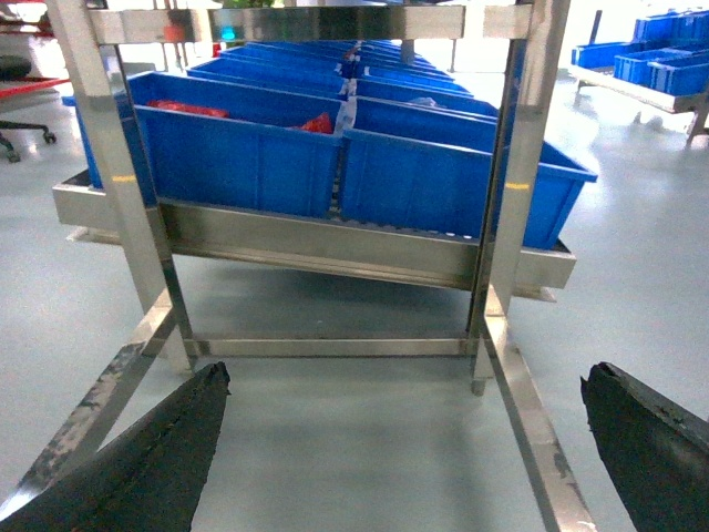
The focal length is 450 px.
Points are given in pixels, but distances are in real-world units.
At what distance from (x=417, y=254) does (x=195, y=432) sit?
2.538 ft

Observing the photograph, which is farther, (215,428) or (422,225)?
(422,225)

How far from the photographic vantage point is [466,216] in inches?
34.16

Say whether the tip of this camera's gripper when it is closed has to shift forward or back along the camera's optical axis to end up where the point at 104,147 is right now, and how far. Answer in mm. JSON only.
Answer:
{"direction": "forward", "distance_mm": 532}

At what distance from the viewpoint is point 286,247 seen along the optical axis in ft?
2.75

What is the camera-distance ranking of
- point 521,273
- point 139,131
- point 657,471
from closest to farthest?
point 657,471
point 139,131
point 521,273

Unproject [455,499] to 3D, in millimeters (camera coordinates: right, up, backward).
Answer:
(148, -350, -687)

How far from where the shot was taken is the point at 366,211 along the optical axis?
33.88 inches

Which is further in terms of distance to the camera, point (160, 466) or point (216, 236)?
point (216, 236)

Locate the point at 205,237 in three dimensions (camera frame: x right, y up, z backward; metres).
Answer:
(-0.291, 0.070, -0.826)

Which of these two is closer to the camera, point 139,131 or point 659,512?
point 659,512

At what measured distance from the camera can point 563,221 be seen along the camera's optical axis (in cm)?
85.8

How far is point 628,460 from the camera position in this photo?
83 mm

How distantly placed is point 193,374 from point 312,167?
1.525 feet

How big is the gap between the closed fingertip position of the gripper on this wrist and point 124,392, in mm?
640

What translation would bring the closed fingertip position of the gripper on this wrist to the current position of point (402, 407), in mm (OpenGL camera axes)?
(70, -229, -741)

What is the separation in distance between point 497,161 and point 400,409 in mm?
480

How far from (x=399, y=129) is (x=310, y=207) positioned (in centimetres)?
39.8

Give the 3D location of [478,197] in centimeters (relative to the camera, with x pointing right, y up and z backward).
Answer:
(22.4, 14.9, -84.5)

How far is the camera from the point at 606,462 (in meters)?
0.09

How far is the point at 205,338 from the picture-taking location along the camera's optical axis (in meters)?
0.90

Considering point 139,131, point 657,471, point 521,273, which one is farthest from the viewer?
point 521,273

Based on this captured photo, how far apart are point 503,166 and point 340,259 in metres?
0.34

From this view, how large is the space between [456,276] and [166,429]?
2.707ft

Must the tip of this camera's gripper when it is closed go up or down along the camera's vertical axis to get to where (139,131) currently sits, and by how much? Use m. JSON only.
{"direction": "up", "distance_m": 0.239}

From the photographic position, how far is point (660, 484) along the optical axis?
7.5cm

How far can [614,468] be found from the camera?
0.09 m
